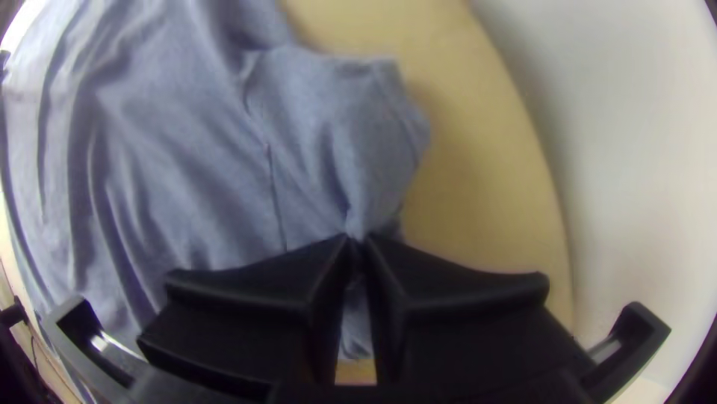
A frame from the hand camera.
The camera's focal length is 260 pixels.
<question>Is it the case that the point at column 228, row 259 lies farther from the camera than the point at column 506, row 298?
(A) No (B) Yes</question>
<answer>B</answer>
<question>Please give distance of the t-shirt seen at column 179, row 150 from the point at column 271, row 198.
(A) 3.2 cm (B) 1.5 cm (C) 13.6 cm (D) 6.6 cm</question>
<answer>D</answer>
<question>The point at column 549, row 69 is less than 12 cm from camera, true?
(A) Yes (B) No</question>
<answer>B</answer>
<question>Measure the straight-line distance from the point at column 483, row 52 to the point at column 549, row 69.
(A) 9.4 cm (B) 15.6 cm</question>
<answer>B</answer>
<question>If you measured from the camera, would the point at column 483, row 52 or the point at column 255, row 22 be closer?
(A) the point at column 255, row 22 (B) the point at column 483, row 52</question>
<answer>A</answer>
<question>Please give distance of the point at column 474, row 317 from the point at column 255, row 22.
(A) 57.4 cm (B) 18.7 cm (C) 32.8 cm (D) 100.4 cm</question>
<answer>B</answer>
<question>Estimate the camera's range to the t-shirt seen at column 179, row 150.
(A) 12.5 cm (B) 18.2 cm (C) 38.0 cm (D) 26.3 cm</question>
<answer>A</answer>
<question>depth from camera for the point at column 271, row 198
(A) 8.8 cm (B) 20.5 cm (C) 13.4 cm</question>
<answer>C</answer>
